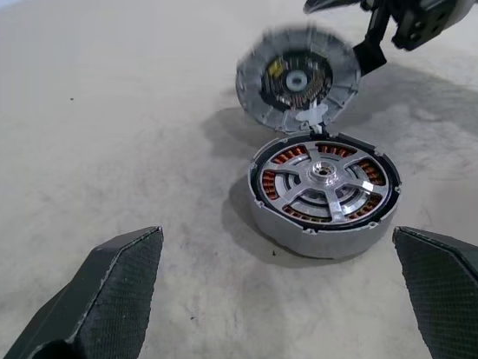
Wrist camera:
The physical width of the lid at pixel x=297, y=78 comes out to 8.0 centimeters.
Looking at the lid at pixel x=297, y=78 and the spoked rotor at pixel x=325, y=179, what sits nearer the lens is the spoked rotor.
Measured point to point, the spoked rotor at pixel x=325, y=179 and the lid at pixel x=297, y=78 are 8.7 centimeters apart.
